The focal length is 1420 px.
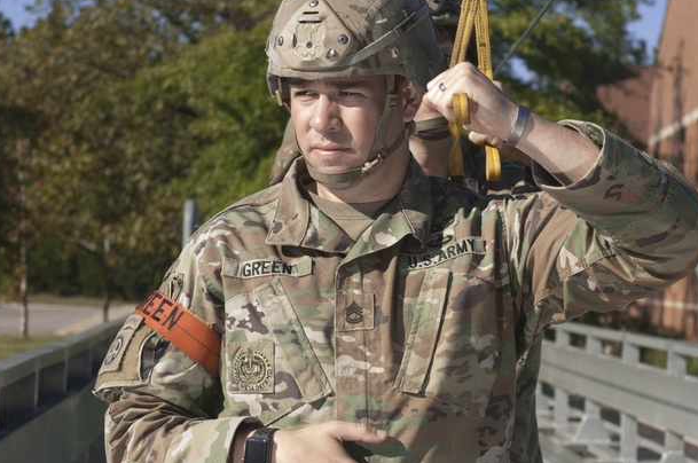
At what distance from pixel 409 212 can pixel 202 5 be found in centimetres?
3072

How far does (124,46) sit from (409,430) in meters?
31.7

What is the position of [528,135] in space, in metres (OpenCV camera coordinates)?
(0.28, -0.15, 2.17)

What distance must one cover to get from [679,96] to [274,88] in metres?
38.0

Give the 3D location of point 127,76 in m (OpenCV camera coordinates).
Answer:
(-5.25, -3.69, 34.21)

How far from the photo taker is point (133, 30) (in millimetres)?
33317

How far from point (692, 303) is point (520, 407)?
104ft

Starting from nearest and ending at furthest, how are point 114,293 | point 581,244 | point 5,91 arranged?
1. point 581,244
2. point 5,91
3. point 114,293

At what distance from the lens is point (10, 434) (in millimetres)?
4552

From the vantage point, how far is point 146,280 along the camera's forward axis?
176 feet

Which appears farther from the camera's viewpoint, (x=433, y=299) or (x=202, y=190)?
(x=202, y=190)

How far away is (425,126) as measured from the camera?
3.71 meters

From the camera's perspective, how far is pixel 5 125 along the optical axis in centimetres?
3187

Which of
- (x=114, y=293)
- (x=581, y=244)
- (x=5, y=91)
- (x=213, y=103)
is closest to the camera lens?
(x=581, y=244)

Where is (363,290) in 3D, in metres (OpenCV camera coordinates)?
(0.03, 0.10, 2.51)

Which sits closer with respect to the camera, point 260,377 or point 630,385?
point 260,377

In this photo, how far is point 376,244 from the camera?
2510 millimetres

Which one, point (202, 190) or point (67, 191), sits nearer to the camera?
point (202, 190)

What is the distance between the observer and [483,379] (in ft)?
8.15

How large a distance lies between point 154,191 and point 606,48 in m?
12.3

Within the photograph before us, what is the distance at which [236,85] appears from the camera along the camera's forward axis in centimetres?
2572

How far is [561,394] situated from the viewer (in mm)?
11557

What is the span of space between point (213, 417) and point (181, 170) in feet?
106
